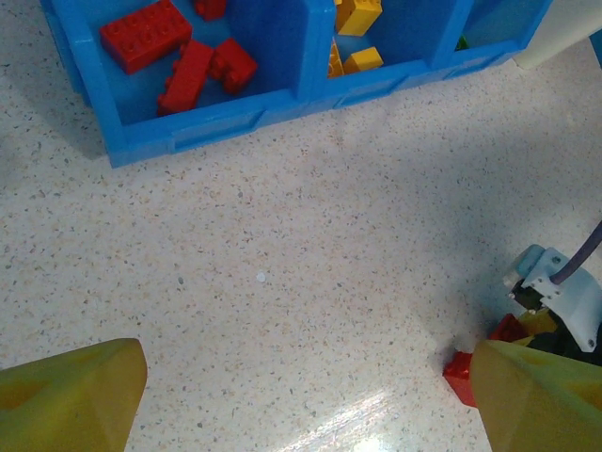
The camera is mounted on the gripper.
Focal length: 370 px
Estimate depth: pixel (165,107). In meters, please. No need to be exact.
Pixel (165,107) appears at a camera distance of 0.27 m.
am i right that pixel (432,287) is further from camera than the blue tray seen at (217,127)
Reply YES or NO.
YES.
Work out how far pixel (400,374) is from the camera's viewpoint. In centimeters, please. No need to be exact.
Measured from the camera, pixel (400,374) is 33 cm away.
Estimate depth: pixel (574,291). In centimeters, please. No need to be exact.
Looking through the camera, pixel (574,291) is about 29 cm away.
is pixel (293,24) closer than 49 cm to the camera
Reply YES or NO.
YES.
